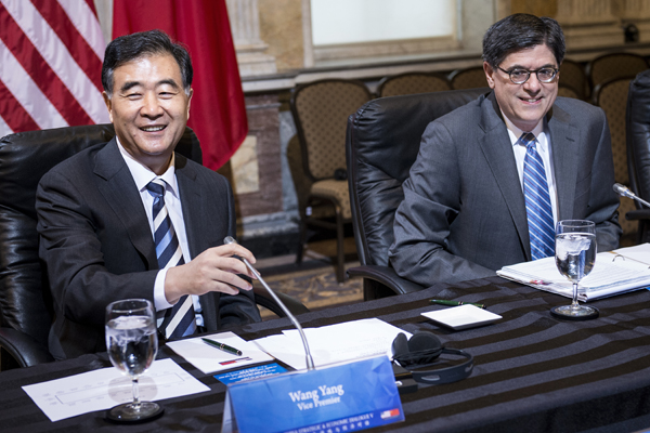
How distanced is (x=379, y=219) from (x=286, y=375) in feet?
4.20

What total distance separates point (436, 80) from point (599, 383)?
165 inches

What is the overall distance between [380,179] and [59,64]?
1.67 m

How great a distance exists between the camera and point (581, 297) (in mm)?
1592

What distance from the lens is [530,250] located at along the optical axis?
213 centimetres

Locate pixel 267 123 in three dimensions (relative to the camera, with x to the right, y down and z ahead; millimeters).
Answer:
(-392, -626, 4926)

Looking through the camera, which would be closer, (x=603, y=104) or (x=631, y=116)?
(x=631, y=116)

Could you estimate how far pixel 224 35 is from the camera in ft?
12.0

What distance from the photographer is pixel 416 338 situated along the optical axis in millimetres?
1294

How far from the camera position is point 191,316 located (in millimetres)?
1841

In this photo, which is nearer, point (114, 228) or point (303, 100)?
point (114, 228)

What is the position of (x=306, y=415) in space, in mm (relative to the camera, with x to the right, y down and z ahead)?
(-27, 282, 1033)

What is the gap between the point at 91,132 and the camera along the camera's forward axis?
2.03 meters

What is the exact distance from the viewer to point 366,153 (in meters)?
2.28

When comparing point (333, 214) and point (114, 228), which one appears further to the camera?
point (333, 214)

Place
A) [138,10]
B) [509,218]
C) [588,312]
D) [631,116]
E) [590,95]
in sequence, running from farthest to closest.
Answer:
1. [590,95]
2. [138,10]
3. [631,116]
4. [509,218]
5. [588,312]

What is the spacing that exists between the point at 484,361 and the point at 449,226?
91 centimetres

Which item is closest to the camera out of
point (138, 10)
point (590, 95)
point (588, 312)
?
point (588, 312)

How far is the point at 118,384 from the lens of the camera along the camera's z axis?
1.23 metres

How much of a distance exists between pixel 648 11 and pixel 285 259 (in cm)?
389

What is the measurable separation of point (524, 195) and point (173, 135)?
40.5 inches

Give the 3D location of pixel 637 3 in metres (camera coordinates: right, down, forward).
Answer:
(2.69, -1.83, 6.27)

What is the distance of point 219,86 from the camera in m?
3.66
